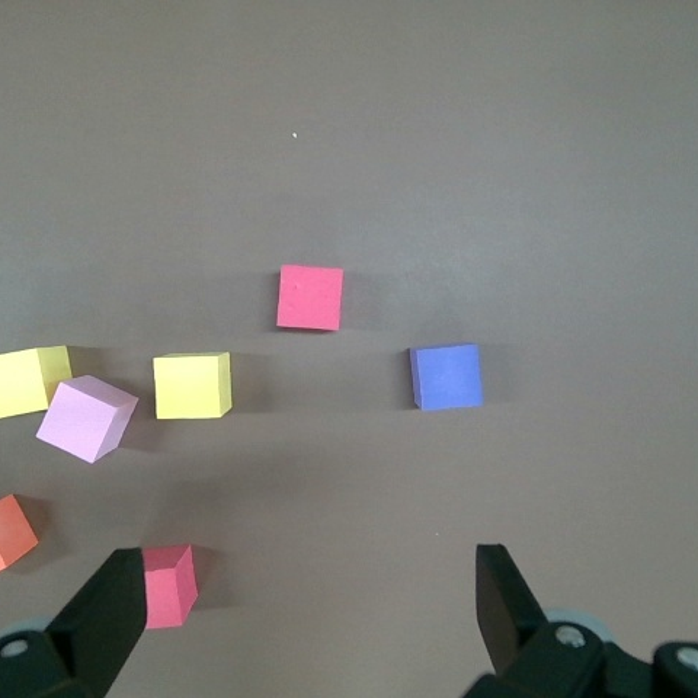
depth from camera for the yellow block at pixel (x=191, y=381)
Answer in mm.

About 540 millimetres

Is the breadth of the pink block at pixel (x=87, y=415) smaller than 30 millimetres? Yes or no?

No

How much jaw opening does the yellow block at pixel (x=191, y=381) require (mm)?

About 71 millimetres

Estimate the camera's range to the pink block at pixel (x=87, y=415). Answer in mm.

About 538 millimetres

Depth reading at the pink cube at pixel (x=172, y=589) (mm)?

About 552 millimetres

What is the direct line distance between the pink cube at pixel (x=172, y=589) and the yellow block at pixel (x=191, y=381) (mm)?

About 208 millimetres

